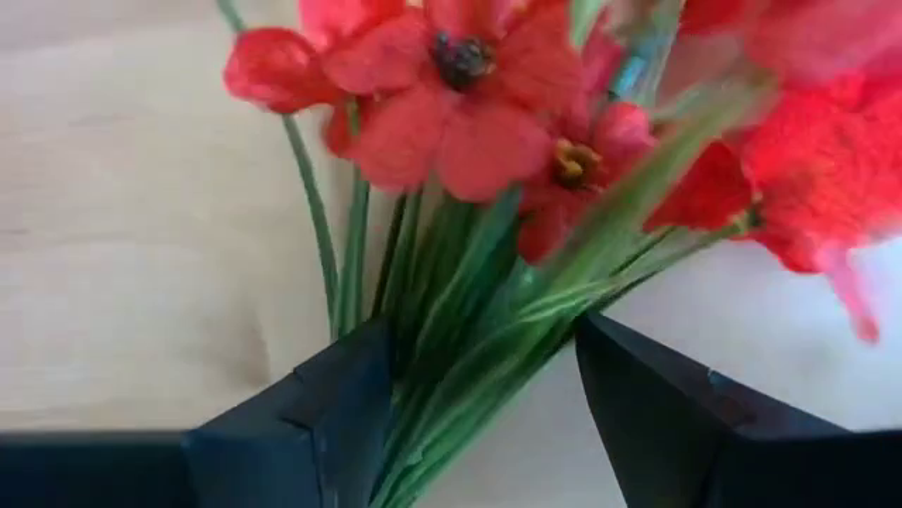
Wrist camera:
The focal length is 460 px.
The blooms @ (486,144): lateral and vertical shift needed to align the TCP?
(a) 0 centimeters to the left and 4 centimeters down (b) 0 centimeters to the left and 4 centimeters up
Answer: (b)
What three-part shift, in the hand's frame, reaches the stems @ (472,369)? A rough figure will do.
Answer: 1 centimeter to the left, 0 centimeters down and 1 centimeter back
